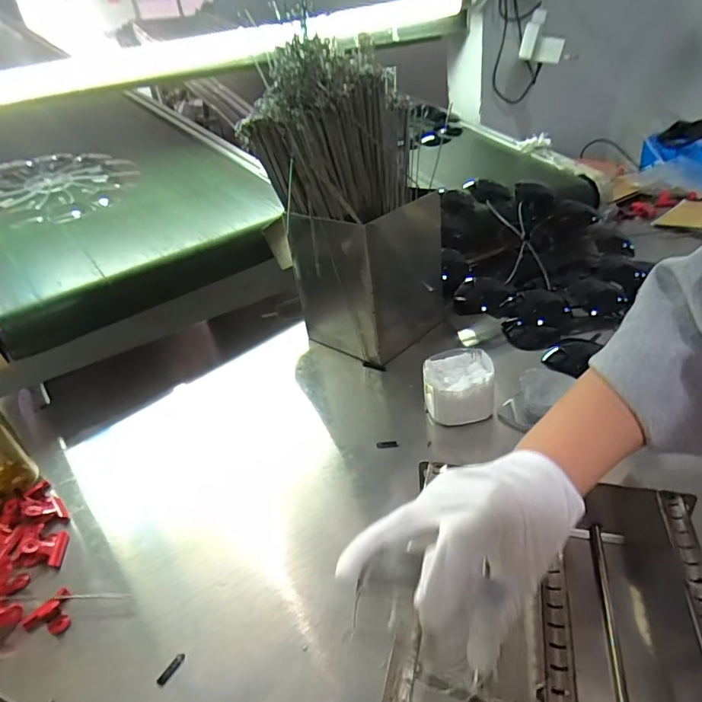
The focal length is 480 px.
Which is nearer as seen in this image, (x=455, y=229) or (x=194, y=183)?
(x=455, y=229)

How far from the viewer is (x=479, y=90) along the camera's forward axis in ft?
4.679

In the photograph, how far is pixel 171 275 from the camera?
0.726 m

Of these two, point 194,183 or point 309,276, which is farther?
point 194,183

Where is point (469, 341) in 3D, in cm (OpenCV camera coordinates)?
(17.2, -1.4, 69.4)

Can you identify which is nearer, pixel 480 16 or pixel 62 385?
pixel 62 385

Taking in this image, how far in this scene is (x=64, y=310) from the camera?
65.4cm

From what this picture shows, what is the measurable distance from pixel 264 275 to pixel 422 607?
66.3 centimetres

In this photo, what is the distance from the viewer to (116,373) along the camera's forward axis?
75.0 centimetres

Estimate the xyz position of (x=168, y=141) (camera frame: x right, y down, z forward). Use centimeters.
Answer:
(-40.9, -47.0, 106.9)

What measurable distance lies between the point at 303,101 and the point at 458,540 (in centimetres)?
46.4

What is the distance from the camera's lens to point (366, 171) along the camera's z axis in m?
0.594

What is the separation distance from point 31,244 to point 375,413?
23.52 inches

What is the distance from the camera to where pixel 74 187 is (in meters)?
0.883

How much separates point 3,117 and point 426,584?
1.319 metres

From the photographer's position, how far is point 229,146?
1002mm

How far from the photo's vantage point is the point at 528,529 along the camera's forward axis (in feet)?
0.911

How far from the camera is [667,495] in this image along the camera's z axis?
0.361 meters

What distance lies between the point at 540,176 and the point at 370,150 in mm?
518

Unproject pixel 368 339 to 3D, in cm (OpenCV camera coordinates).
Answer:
(2.4, -1.5, 66.4)

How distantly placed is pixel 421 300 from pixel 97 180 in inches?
26.13

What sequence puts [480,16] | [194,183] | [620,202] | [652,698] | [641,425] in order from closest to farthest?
[641,425] < [652,698] < [194,183] < [620,202] < [480,16]

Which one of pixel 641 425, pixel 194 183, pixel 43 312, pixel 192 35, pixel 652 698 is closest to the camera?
pixel 641 425
